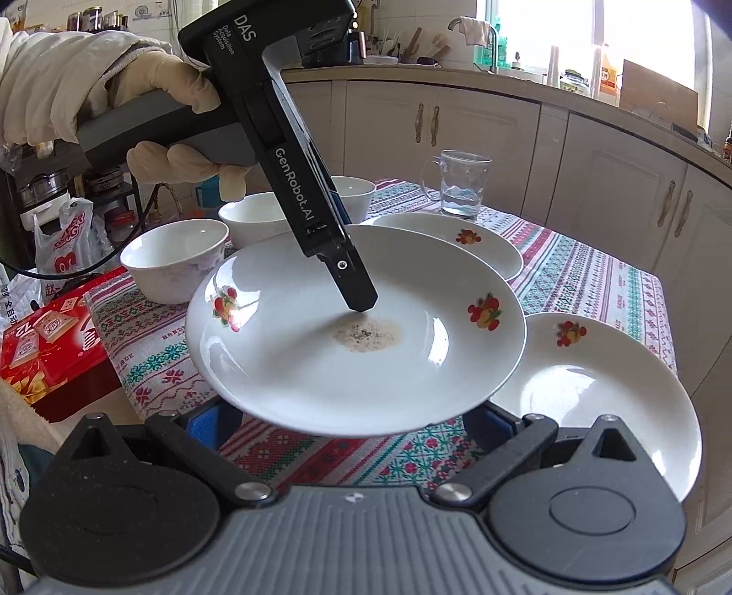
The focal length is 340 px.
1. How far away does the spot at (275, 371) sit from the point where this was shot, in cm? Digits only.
15.1
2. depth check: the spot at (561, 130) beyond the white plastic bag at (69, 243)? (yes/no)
no
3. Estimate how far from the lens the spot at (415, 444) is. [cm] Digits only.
18.8
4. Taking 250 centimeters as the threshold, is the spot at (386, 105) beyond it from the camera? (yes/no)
no
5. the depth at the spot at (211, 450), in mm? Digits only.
71
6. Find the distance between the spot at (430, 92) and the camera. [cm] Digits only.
93.2
